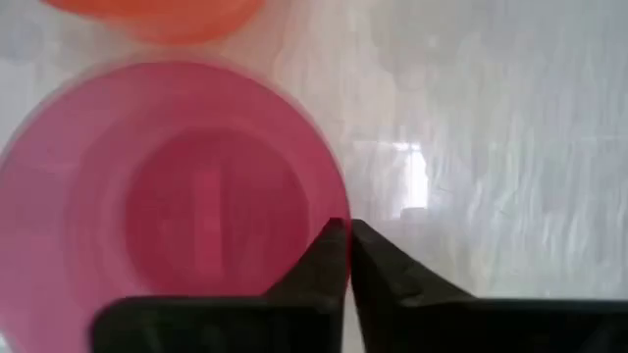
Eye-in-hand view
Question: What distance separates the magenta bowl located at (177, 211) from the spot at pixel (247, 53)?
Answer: 0.081 metres.

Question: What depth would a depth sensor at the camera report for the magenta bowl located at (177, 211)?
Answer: 0.145 metres.

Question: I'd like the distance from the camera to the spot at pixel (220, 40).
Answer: 0.151 metres.

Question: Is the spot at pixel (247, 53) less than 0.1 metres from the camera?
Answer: No.

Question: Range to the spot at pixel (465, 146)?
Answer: 0.147 metres.

